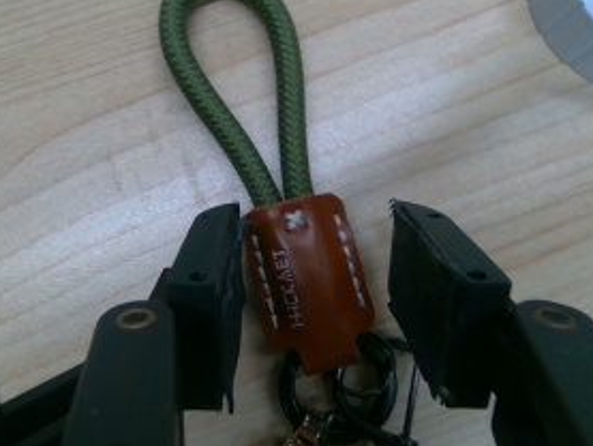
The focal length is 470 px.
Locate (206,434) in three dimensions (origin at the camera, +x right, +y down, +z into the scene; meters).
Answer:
(-0.022, 0.051, 0.113)

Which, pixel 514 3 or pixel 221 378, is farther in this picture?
pixel 514 3

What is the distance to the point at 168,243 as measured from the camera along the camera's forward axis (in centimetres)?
11.4

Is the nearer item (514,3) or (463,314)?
(463,314)

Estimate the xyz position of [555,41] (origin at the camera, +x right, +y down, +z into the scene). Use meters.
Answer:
(0.065, -0.046, 0.120)

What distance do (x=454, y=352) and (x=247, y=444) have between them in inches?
2.49

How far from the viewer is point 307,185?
0.369ft

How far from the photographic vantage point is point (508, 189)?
119mm

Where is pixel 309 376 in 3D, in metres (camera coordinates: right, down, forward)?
(0.003, 0.037, 0.114)

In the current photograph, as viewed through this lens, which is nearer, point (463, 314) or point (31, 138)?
point (463, 314)

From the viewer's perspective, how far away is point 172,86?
0.384 feet

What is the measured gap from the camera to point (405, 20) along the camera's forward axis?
0.396ft

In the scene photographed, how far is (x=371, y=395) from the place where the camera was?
0.112 metres

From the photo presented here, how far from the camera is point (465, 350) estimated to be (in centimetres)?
7.4

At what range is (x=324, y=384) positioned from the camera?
114 mm

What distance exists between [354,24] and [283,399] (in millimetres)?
95

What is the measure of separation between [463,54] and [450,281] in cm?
7.4

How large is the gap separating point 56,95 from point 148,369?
3.48 inches

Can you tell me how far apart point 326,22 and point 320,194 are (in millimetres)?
47

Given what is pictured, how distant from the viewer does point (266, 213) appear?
0.102 m

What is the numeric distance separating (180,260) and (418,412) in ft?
0.243
